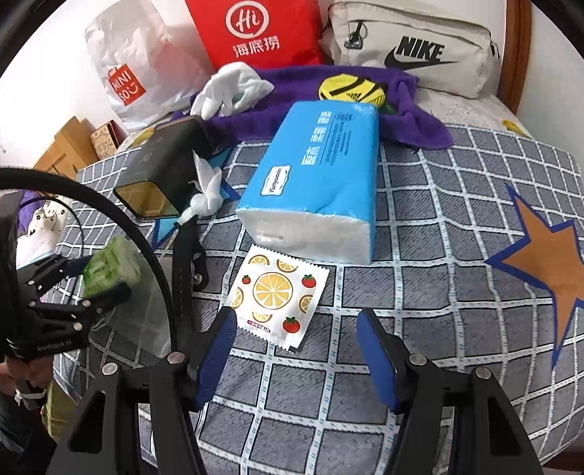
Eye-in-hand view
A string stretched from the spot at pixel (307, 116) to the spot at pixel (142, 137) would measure 43 centimetres.
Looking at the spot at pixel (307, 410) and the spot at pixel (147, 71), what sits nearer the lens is the spot at pixel (307, 410).
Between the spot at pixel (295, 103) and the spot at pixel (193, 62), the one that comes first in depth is the spot at pixel (295, 103).
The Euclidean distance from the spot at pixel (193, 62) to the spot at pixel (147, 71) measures 11 centimetres.
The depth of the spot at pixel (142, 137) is 42 centimetres.
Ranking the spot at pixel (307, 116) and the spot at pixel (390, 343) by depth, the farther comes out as the spot at pixel (307, 116).
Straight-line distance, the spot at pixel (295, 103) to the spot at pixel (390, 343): 24 centimetres.
